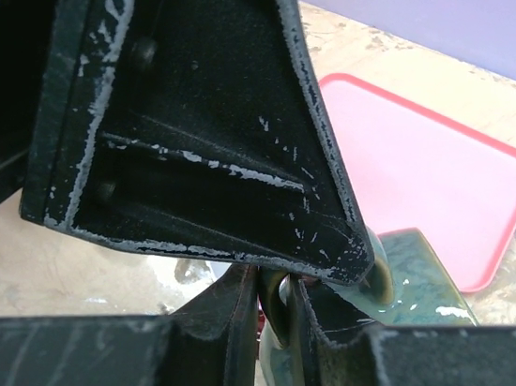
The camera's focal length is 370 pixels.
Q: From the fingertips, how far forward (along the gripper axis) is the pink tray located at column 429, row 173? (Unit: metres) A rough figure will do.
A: The pink tray located at column 429, row 173: 0.24 metres.
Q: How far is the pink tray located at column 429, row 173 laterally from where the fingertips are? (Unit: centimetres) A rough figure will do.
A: 19 centimetres right to line up with the pink tray located at column 429, row 173.
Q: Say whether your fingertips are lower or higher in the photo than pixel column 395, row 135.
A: The fingertips are lower in the photo.
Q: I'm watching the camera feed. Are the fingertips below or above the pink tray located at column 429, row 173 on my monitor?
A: The fingertips appear below the pink tray located at column 429, row 173 in the picture.
